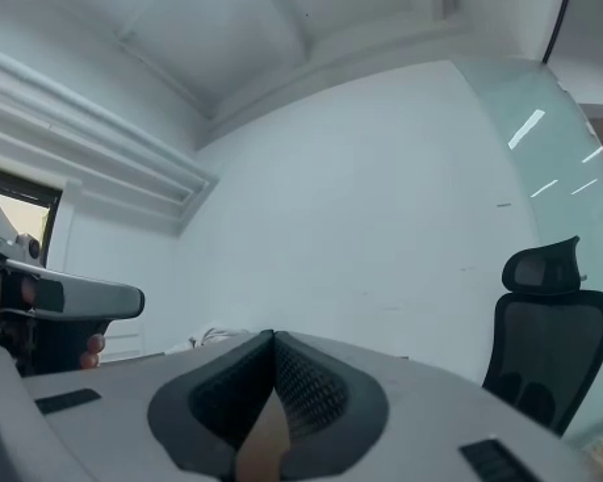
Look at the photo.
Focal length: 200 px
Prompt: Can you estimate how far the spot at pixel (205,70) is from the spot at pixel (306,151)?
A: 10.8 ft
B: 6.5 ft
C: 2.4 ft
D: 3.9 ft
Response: B: 6.5 ft

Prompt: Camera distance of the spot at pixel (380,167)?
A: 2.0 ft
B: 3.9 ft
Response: B: 3.9 ft

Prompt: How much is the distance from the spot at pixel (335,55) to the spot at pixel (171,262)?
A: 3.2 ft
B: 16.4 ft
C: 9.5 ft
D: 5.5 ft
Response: C: 9.5 ft

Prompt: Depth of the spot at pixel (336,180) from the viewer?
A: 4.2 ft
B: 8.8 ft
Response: A: 4.2 ft

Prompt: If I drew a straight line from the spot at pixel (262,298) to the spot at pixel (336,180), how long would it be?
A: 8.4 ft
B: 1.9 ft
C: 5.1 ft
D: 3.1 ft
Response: D: 3.1 ft

